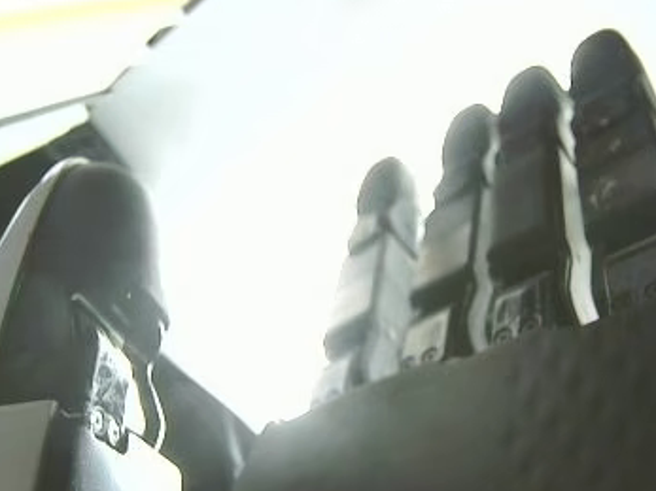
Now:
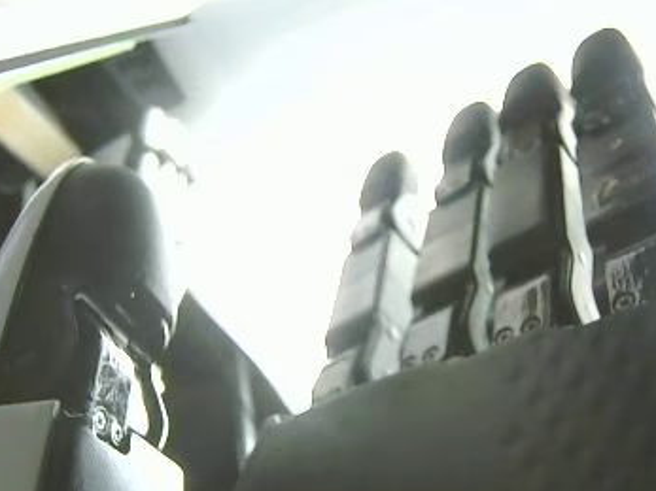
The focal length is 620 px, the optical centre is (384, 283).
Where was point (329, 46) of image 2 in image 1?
[257, 102]
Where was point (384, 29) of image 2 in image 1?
[302, 80]
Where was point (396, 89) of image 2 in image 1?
[322, 132]
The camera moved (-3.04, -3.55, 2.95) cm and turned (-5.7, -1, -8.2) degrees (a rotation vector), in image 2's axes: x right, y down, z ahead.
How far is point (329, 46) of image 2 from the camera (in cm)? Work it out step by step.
In image 1: (257, 102)
Lens distortion: small
Without the rotation = (257, 102) rotated by (5.7, 1, 8.2) degrees = (296, 17)
Parallax in x = 296 - 329 = -33 px
Pixels from centre = 296 - 384 = -88 px
Depth = (focal length * move right - pixels from centre * move ahead) / parallax = (620 * (-3.04) - (-88) * 2.95) / (-33) = (-1884.8 - (-259.6)) / (-33) = -1625.2 / (-33) = 49.2 cm
